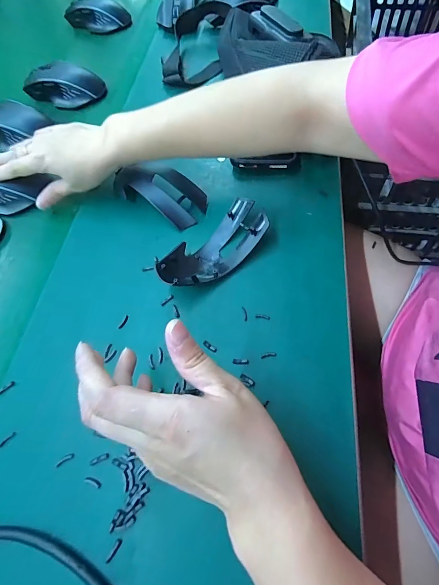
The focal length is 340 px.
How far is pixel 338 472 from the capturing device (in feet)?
0.84

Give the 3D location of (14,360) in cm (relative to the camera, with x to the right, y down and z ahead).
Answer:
(-17.9, 5.5, 33.9)

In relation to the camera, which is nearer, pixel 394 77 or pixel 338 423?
pixel 394 77

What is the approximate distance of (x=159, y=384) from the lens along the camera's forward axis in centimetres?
31.0

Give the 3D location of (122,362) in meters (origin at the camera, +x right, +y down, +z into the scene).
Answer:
(-0.069, 0.048, 0.271)

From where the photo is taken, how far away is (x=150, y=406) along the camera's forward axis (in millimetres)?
199

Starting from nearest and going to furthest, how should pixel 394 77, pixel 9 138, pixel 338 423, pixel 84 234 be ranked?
pixel 394 77 < pixel 338 423 < pixel 84 234 < pixel 9 138

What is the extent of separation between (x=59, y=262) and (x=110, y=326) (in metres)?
0.10

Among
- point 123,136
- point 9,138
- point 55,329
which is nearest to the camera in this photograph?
point 123,136

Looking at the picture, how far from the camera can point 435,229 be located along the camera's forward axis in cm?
47.2

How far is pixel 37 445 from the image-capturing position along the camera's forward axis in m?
0.30

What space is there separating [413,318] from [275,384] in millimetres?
208

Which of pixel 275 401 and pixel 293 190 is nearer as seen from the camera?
pixel 275 401

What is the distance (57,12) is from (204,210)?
1.08m

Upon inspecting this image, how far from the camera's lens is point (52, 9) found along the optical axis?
96.6 centimetres

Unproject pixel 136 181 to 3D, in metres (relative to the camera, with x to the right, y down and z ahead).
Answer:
(-0.089, -0.125, 0.370)

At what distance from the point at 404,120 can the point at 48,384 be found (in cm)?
35.1

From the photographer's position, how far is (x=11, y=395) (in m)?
0.33

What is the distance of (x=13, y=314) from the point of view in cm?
36.1

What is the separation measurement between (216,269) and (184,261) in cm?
3.2

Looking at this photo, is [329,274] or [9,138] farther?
[9,138]

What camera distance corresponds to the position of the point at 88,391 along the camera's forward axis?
20.4cm

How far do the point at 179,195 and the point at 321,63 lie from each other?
7.57 inches
